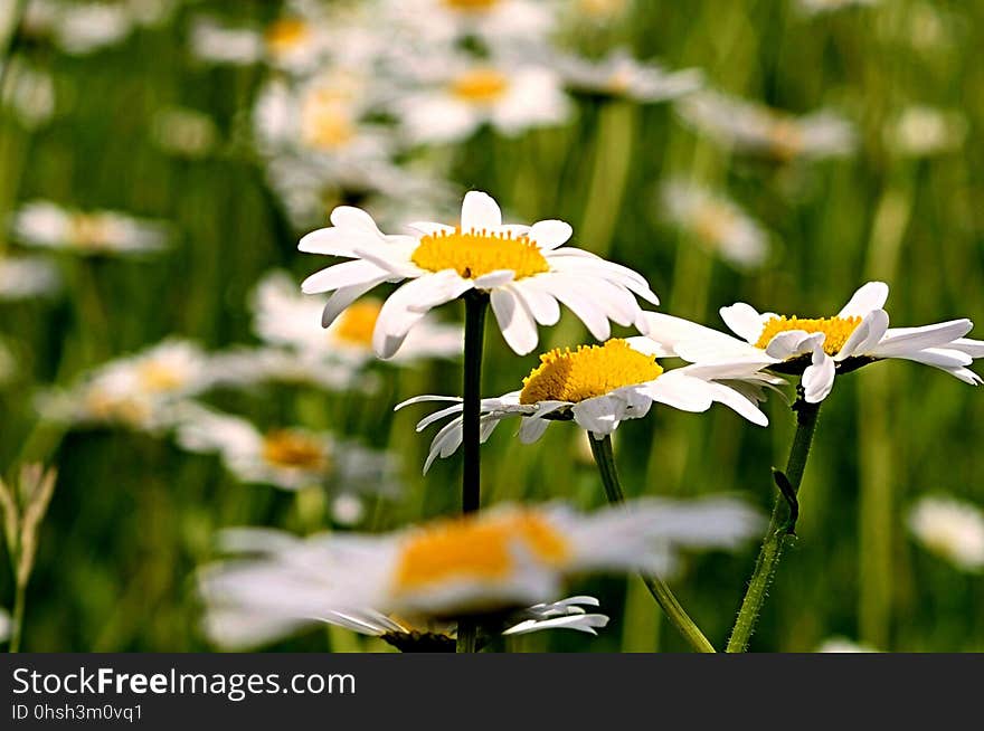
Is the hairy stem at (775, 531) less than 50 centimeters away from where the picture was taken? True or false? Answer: true
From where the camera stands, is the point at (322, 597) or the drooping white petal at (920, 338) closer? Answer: point at (322, 597)
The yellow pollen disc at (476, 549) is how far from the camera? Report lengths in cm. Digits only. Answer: 20.6
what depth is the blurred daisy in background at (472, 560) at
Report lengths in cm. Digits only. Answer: 20.6
